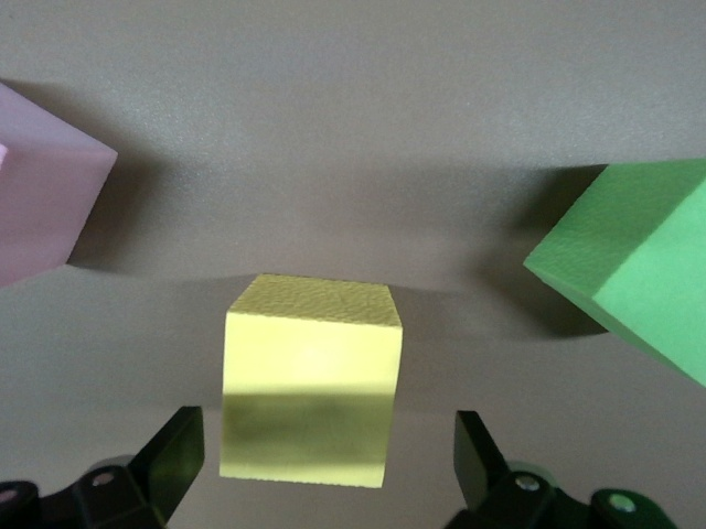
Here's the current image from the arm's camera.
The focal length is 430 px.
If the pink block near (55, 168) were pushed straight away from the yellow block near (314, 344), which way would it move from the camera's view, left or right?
left

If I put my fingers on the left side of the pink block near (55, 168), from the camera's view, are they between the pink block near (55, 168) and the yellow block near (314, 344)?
no

